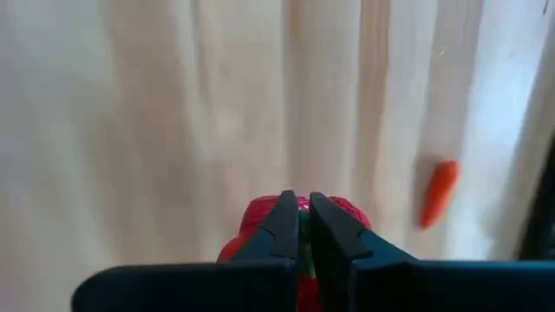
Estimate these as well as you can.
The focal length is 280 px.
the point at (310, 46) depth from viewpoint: 16 cm
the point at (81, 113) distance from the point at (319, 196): 14 cm
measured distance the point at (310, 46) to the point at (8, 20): 15 cm
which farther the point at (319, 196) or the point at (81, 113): The point at (81, 113)
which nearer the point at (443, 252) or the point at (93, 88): The point at (93, 88)
